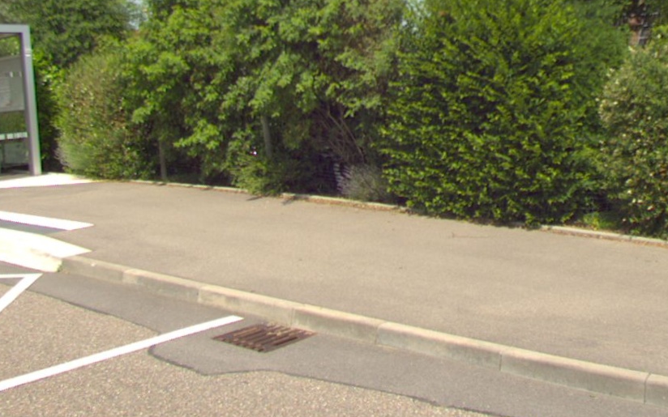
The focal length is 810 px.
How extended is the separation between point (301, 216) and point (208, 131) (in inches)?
109

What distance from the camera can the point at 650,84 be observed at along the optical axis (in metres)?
7.01

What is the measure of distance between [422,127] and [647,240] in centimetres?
263

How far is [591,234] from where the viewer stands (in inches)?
297

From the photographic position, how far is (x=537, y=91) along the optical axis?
307 inches

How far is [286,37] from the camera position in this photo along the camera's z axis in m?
9.23

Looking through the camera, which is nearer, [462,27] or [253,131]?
[462,27]

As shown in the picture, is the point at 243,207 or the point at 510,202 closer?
the point at 510,202

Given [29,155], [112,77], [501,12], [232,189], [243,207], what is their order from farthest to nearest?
[29,155], [112,77], [232,189], [243,207], [501,12]

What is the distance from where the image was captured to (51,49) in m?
15.8

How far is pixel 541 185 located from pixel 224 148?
5.06 m

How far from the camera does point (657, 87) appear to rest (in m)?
6.99

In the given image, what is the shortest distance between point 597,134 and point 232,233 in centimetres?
382

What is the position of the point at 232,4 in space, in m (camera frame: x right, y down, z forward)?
(-1.33, -2.59, 10.37)

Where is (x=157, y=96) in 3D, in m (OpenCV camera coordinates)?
(-2.51, -1.56, 11.50)

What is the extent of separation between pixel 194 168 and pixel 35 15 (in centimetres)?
571

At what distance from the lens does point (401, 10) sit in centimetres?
882

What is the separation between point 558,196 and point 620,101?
115cm

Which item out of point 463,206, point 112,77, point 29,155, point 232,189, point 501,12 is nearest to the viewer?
point 501,12

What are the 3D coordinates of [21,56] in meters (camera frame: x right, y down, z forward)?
(-5.72, -2.72, 14.75)

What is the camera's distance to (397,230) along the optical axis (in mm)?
8046

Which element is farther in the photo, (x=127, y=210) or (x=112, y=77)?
(x=112, y=77)

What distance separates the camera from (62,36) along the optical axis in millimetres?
16030
